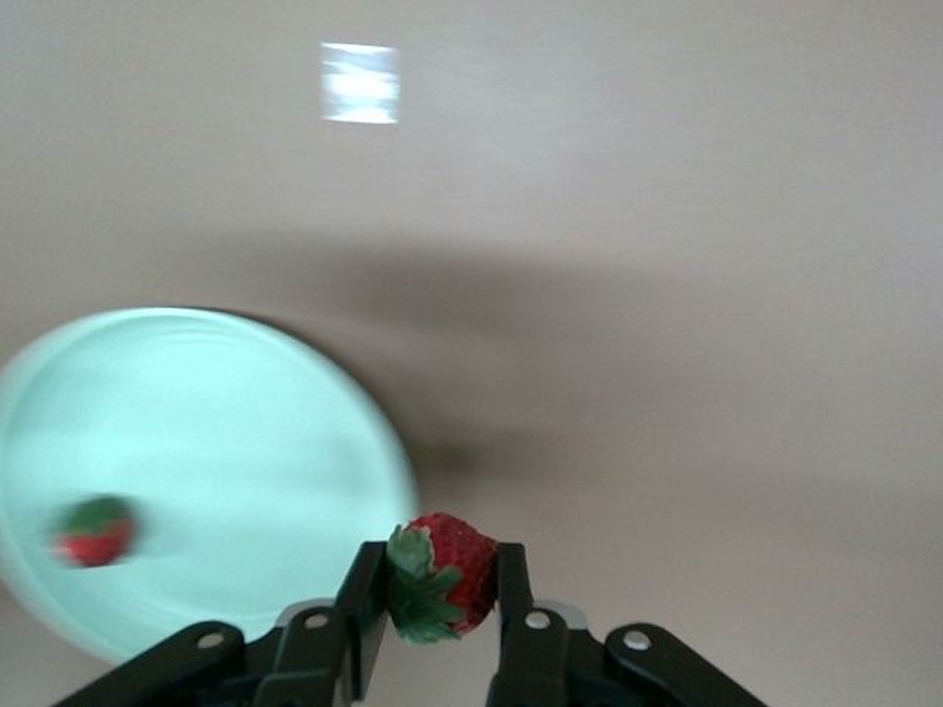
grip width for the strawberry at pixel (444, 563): 0.027 meters
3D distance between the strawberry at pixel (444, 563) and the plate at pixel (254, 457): 0.175 meters
